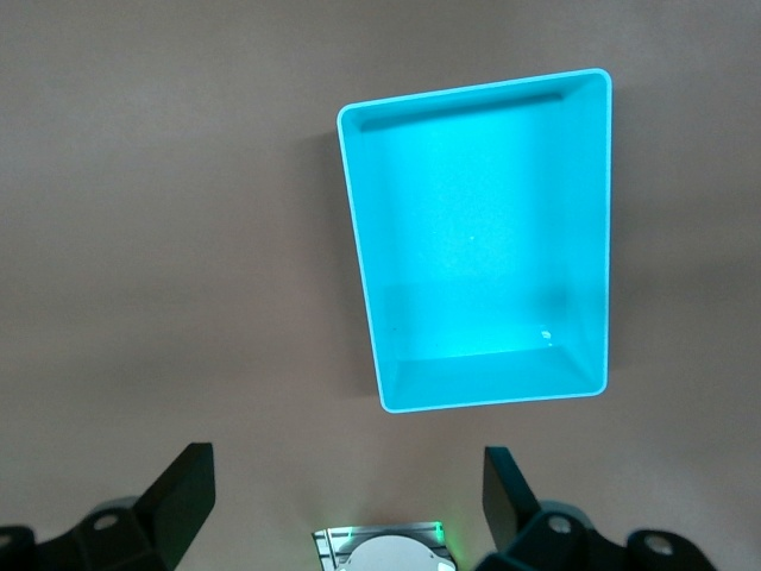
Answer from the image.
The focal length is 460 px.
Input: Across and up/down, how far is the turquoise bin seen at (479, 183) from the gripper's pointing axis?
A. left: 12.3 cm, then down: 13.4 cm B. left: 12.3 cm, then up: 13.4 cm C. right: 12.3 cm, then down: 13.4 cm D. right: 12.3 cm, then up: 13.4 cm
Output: D
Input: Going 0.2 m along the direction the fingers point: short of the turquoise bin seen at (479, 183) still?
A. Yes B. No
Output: A
